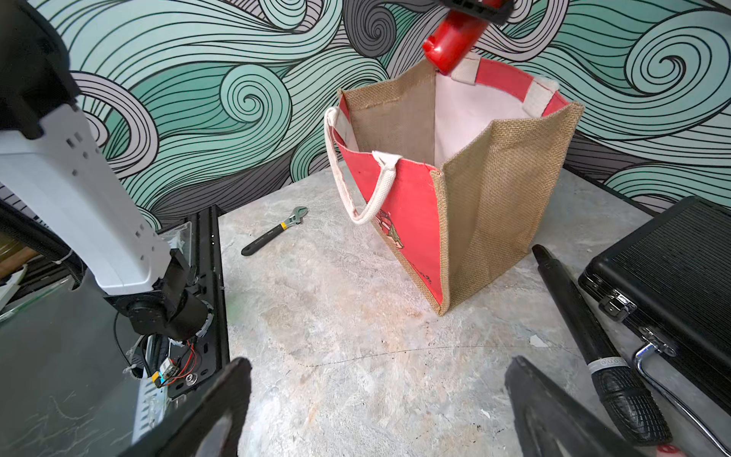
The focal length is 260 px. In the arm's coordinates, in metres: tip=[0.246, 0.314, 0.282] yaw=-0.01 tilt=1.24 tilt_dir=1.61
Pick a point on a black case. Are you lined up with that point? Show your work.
Black case: at (658, 281)
Spot straight below the gripper: (404, 456)
Gap right in the picture: about 0.319 m
Gap up in the picture: about 0.145 m
Picture right, in the arm's axes = (cos(yaw), sin(yaw)) = (cos(-0.01), sin(-0.01)) = (1.000, -0.010)
Picture up, in the arm's axes = (-sin(yaw), cos(yaw)) = (0.010, 1.000)
Move = gap right * picture right + gap up * picture up = 0.319 * (1.000, -0.010) + 0.145 * (0.010, 1.000) = (0.320, 0.142) m
New position = tip + move = (0.246, 0.314) + (0.320, 0.142) = (0.566, 0.456) m
Length of the move = sqrt(0.320^2 + 0.142^2) = 0.350 m
Lined up (within 0.02 m)? 0.350 >= 0.02, so no
